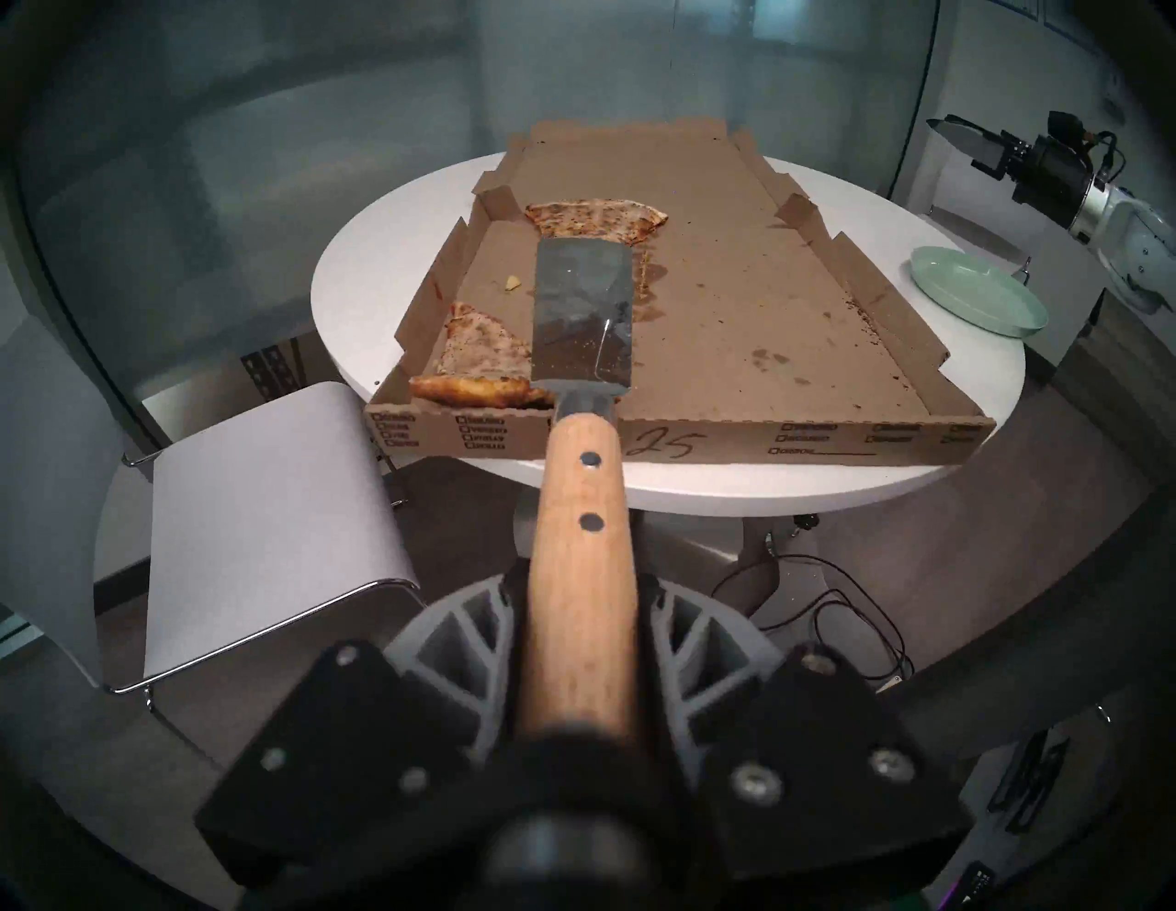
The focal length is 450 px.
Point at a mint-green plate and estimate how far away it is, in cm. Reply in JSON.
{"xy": [961, 283], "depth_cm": 49.1}
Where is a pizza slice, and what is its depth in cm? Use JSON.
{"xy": [610, 219], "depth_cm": 52.4}
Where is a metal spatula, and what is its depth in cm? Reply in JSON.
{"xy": [581, 599], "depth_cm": 10.2}
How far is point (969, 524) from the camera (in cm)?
113.6
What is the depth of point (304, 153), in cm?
70.1
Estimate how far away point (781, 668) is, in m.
0.07
